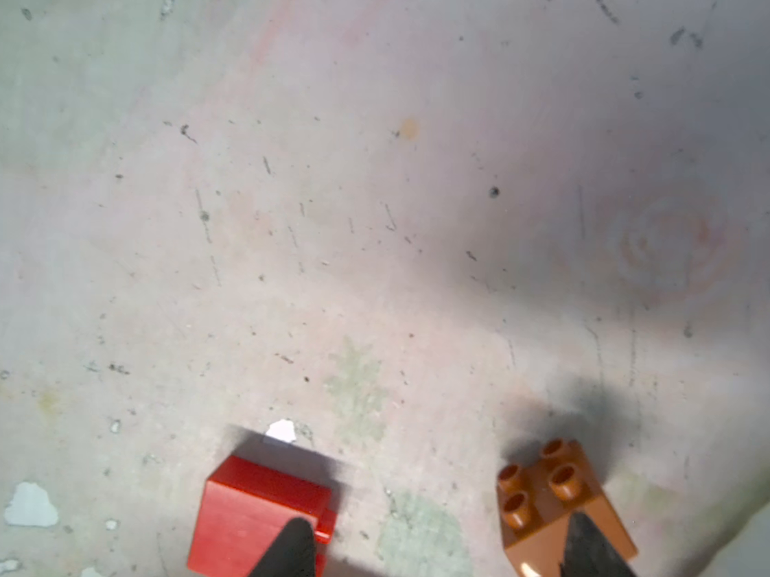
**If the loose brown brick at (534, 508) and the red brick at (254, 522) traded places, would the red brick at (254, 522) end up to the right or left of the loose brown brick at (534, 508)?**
Right.

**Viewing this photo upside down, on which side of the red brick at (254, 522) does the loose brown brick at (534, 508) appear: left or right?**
Left.

